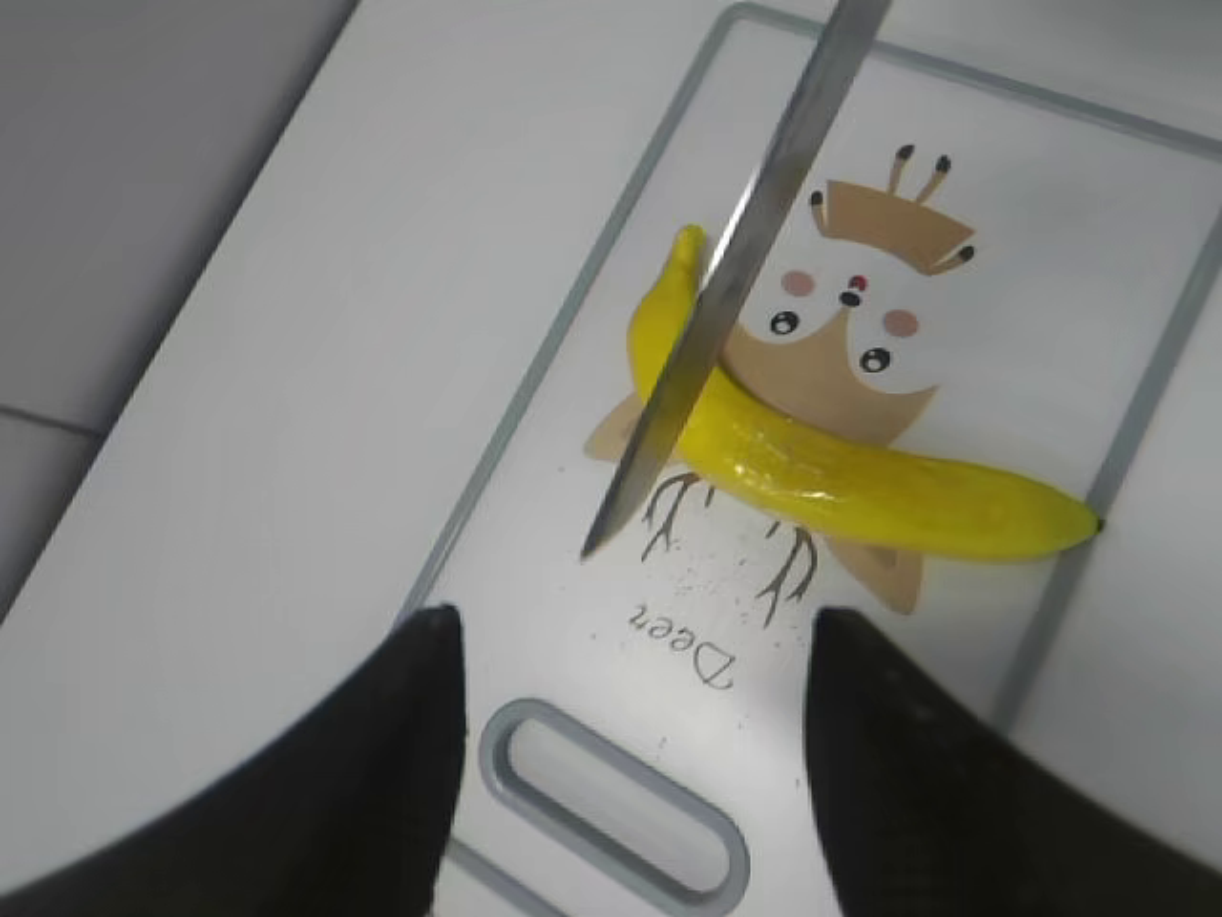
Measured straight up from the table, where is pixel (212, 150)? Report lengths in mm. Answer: 21mm
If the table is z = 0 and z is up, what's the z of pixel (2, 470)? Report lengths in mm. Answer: 33mm
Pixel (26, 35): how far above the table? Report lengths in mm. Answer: 123mm
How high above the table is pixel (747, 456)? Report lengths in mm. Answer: 39mm
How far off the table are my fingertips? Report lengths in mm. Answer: 248mm
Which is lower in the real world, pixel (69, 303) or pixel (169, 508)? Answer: pixel (169, 508)
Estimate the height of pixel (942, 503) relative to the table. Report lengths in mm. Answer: 39mm
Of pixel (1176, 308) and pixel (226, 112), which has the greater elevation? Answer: pixel (226, 112)
